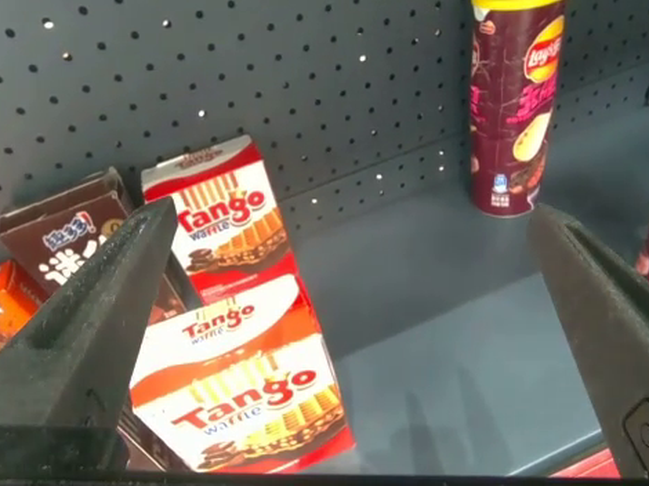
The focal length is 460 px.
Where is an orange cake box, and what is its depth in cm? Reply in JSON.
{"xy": [235, 381], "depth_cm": 22.7}
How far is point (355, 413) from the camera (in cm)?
33.6
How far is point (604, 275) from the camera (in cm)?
9.5
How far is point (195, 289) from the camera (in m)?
0.425
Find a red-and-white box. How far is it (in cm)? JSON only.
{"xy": [231, 249], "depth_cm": 40.3}
